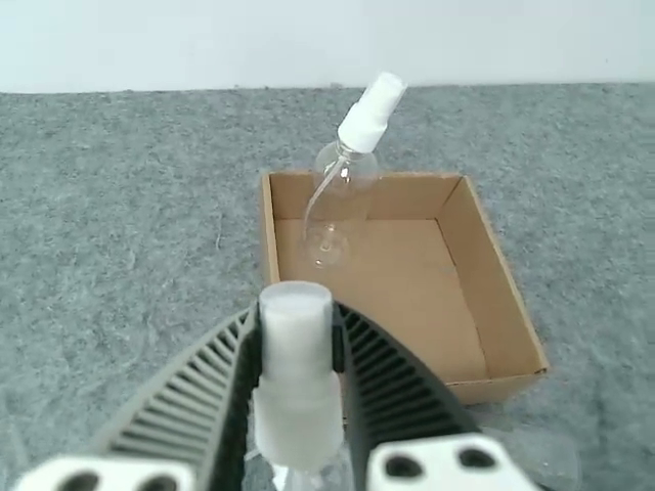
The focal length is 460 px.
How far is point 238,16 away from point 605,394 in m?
0.465

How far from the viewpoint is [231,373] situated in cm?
9.9

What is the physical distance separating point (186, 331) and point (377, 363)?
0.836 feet

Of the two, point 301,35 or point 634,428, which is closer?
point 634,428

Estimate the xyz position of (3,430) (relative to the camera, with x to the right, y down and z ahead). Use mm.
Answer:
(-197, 110, 280)

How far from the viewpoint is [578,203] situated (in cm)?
46.2

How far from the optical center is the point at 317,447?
0.451 feet

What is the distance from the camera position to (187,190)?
0.408 metres

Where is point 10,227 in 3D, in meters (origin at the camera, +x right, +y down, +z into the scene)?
(-0.250, -0.018, 0.365)

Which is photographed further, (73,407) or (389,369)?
(73,407)

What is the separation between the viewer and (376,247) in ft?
1.319

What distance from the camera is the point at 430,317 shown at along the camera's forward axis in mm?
369

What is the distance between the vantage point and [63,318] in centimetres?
32.7

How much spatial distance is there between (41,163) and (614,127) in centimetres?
59.8

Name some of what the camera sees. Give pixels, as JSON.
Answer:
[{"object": "cardboard box", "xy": [491, 297]}]

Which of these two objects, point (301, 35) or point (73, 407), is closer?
point (73, 407)

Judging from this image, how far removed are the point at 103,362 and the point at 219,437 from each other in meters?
0.268

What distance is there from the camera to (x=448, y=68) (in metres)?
0.556
